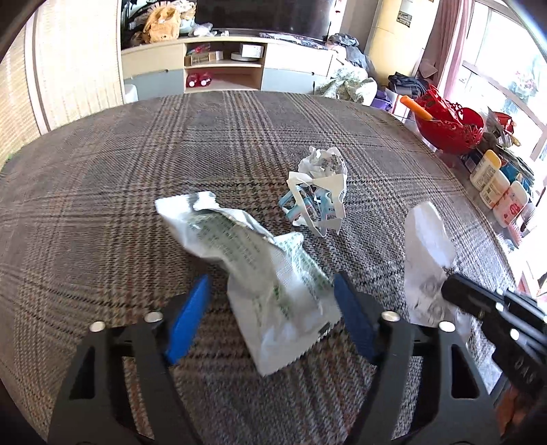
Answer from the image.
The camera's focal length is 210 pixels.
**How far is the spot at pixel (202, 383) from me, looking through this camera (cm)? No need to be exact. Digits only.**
9

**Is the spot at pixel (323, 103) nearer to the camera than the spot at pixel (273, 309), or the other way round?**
spot at pixel (273, 309)

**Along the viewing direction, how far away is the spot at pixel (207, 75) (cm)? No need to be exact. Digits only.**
112

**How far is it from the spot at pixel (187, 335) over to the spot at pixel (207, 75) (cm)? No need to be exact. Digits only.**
152

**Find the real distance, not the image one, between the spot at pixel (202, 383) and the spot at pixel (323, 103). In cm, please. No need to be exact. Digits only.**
45

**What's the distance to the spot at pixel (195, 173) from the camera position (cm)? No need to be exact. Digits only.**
18

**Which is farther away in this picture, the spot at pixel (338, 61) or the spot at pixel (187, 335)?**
spot at pixel (338, 61)

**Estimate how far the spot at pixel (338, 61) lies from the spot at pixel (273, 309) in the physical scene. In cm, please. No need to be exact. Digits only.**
174

